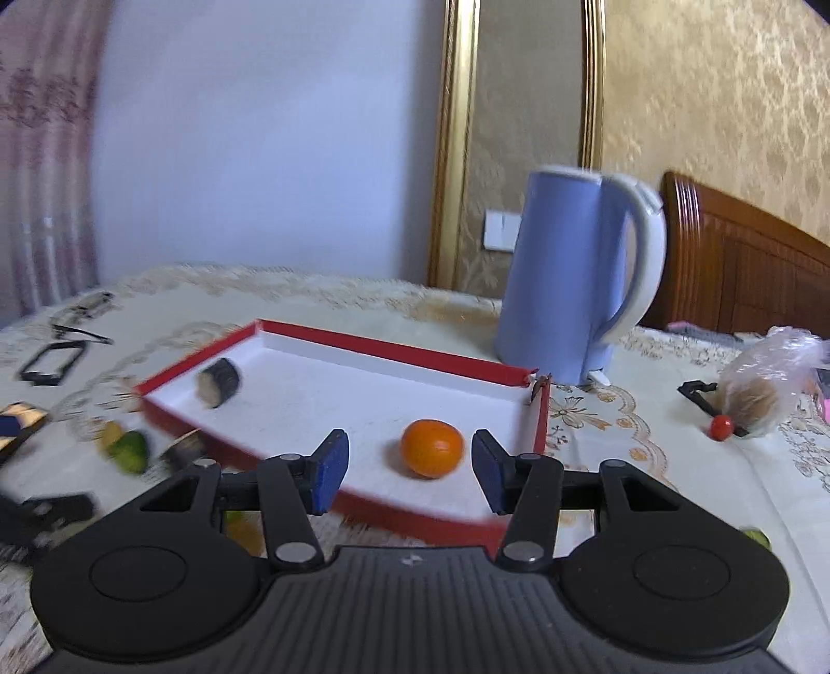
If the image were spun half a turn in its own plane, would the red cherry tomato at (x=721, y=426) lie to the right or left of the blue kettle? left
If the red cherry tomato at (x=721, y=426) gets towed away from the middle of the image, which side goes last, right or left? left
Taking image rows numbered from the top, is the row of the glossy orange mandarin at (x=430, y=445) minus the row of the blue kettle negative or positive? positive
Would the left-right distance between the glossy orange mandarin at (x=430, y=445) and the blue kettle start shrinking if the glossy orange mandarin at (x=430, y=445) rolled toward the right of the picture? yes
Is it a mistake to think the blue kettle is larger in real life than the glossy orange mandarin at (x=430, y=445)? no
If the arm's fingers were set just wide enough for the blue kettle, would they be too wide for the glossy orange mandarin at (x=430, y=445)? yes
